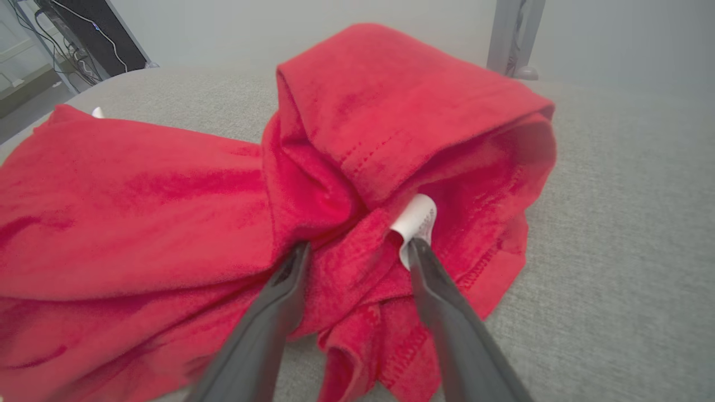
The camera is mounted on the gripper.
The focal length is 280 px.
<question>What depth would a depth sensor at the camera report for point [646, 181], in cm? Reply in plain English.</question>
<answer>The camera depth at point [646, 181] is 14 cm.</answer>
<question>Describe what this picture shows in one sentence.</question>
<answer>A crumpled red cloth item with a white tag lies on a light grey surface, with two dark gripper fingers reaching in from the bottom of the picture.</answer>
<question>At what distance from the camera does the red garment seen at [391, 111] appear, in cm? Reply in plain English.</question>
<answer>The distance from the camera to the red garment seen at [391, 111] comes out to 9 cm.</answer>
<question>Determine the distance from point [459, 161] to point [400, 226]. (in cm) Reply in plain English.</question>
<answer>The segment joining point [459, 161] and point [400, 226] has a length of 3 cm.</answer>
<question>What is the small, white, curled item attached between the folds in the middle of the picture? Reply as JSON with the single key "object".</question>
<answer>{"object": "label"}</answer>
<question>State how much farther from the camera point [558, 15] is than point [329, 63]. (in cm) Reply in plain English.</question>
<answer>The extra depth of point [558, 15] over point [329, 63] is 31 cm.</answer>
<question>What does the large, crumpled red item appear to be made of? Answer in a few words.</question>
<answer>Soft fabric</answer>
